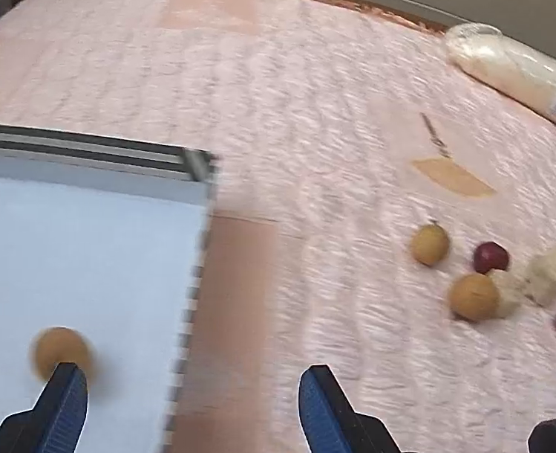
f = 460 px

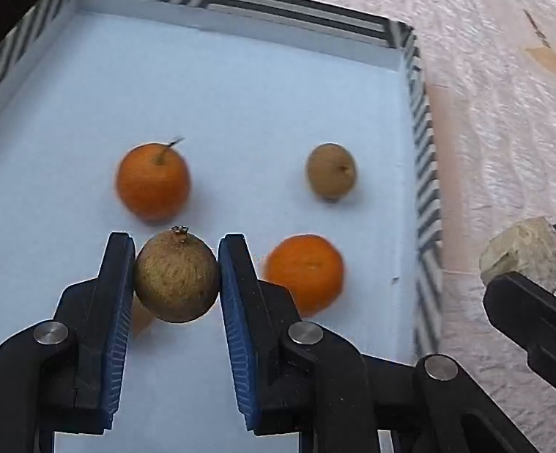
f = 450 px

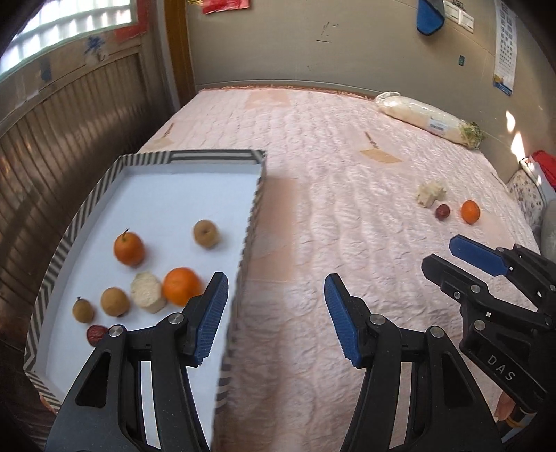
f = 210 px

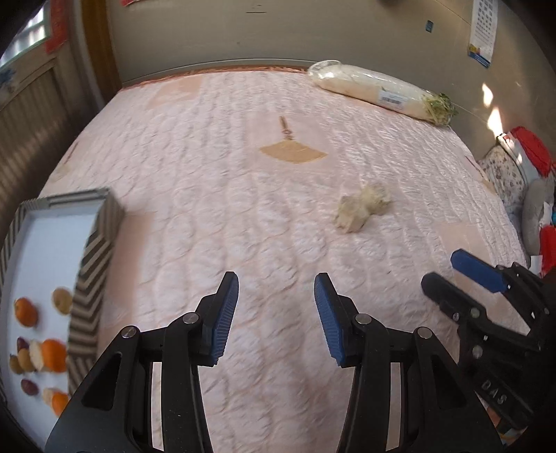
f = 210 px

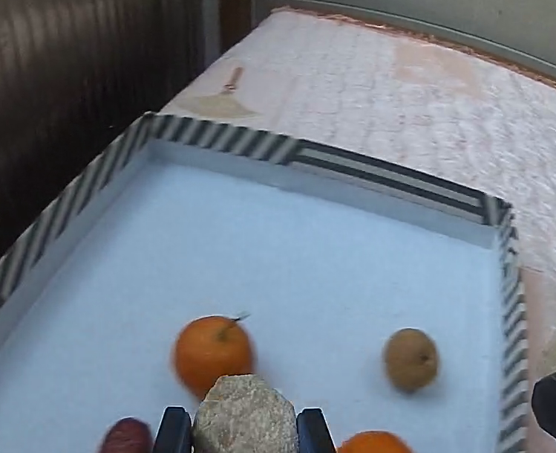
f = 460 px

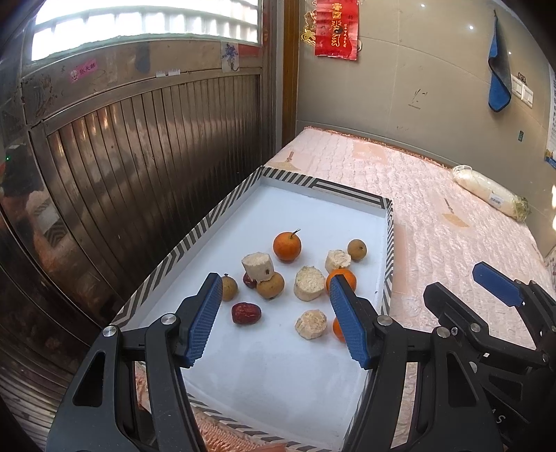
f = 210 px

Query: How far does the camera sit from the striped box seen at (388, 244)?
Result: It's roughly 24.2cm from the lens.
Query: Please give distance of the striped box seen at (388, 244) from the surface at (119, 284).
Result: Estimated: 43.4cm.
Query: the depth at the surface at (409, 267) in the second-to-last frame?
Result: 23.7cm or so.
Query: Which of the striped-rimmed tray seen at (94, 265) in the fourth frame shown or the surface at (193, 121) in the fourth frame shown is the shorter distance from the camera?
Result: Closer: the striped-rimmed tray seen at (94, 265) in the fourth frame shown
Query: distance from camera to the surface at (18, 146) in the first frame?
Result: I'd say 21.5cm.
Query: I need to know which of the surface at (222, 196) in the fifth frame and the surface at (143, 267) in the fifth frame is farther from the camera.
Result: The surface at (222, 196) in the fifth frame is further away.
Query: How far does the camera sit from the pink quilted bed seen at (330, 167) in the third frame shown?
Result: 27.7cm.
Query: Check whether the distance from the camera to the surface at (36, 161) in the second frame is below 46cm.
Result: yes
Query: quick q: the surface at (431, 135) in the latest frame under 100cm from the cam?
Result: yes
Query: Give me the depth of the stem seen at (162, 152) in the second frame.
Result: Estimated at 17.7cm.
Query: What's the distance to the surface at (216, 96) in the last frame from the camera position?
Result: Close to 42.0cm.
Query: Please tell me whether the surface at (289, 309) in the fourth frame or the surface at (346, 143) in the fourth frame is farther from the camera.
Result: The surface at (346, 143) in the fourth frame is farther.
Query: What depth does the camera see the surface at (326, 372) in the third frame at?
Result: 13.0cm, roughly.
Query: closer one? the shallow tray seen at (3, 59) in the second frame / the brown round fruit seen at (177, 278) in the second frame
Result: The brown round fruit is closer to the camera.
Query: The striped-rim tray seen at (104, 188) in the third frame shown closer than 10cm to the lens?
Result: no
